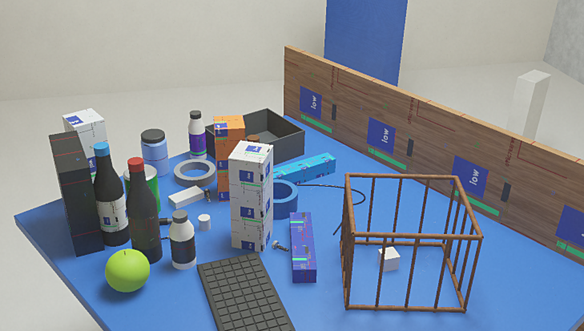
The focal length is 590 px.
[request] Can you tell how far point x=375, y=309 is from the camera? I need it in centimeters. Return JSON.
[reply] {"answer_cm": 110.3}
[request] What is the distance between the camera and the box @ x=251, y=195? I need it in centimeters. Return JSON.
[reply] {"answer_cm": 118.5}
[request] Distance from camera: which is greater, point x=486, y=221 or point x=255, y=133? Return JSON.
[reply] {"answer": "point x=255, y=133"}
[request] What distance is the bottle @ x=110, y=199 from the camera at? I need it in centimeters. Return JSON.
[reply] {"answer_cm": 119.9}
